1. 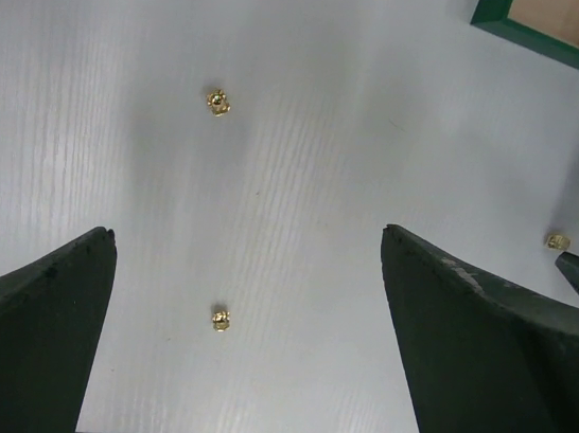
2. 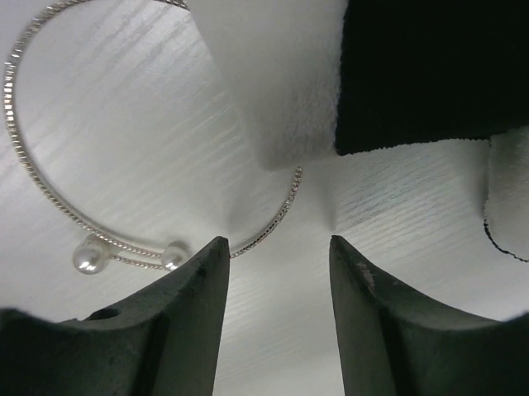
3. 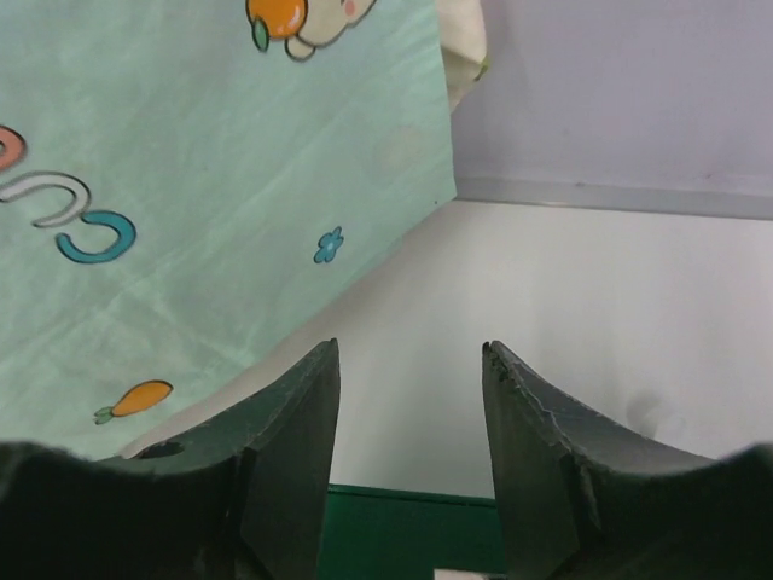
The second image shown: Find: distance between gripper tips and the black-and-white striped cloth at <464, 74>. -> roughly 10.2 cm
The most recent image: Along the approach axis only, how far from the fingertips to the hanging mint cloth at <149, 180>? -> The hanging mint cloth at <149, 180>: 7.4 cm.
